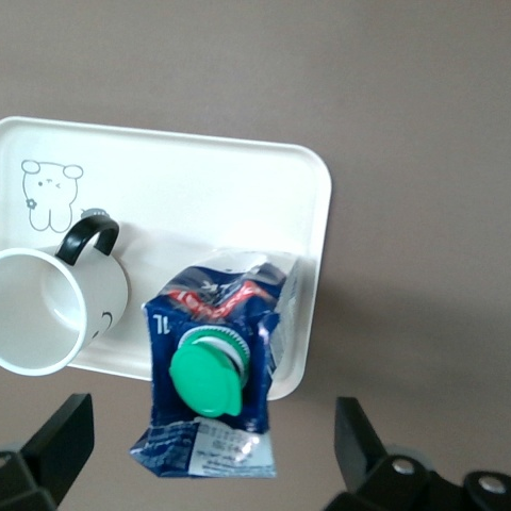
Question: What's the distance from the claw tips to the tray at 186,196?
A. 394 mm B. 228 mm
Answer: B

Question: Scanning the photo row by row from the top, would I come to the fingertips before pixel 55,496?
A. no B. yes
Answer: B

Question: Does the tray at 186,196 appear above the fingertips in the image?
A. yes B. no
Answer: A

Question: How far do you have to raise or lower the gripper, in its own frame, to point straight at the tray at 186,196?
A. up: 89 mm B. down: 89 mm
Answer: A

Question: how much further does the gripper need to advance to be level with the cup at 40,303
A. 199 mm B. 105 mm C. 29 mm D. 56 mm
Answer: A

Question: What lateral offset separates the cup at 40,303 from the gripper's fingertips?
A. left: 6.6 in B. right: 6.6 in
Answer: A

